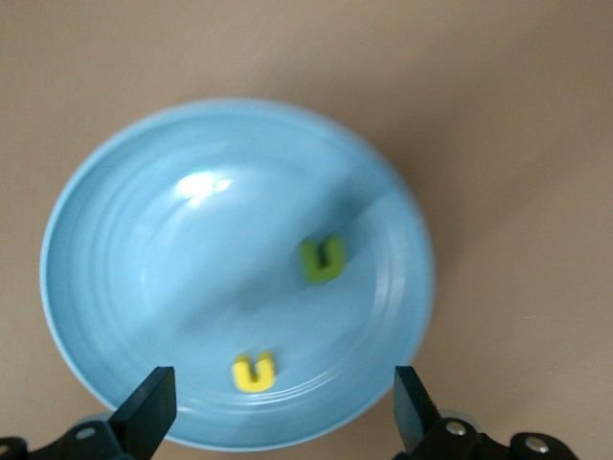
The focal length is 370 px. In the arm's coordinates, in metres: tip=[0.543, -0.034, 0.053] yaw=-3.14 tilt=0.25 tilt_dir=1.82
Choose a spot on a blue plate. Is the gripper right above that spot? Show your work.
Blue plate: pixel (173, 264)
Where the gripper would land: (285, 310)
Offset right in the picture ≈ -0.061 m
Offset up in the picture ≈ 0.031 m
Picture right, in the arm's axes = (cos(yaw), sin(yaw)) = (cos(-3.14), sin(-3.14)) = (-1.000, -0.002)
Picture up, in the arm's axes = (-sin(yaw), cos(yaw)) = (0.002, -1.000)
Move = offset right × picture right + offset up × picture up = -0.061 × (-1.000, -0.002) + 0.031 × (0.002, -1.000) = (0.061, -0.031) m
Target = tip + move = (0.543, -0.034) + (0.061, -0.031) = (0.604, -0.065) m
Length of the move = √(0.061² + (-0.031)²) = 0.068 m
Lined up (within 0.02 m)? 0.068 ≥ 0.02, so no
